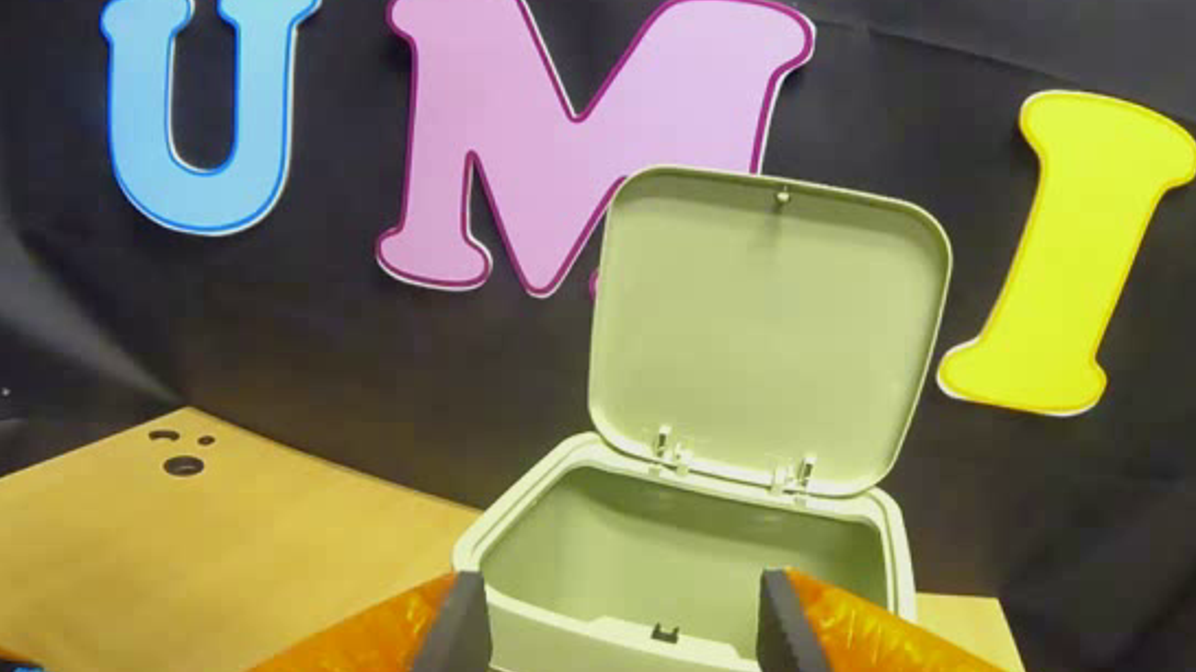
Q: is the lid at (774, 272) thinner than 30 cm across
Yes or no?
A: yes
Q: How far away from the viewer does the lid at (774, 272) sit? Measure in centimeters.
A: ~36.5 cm
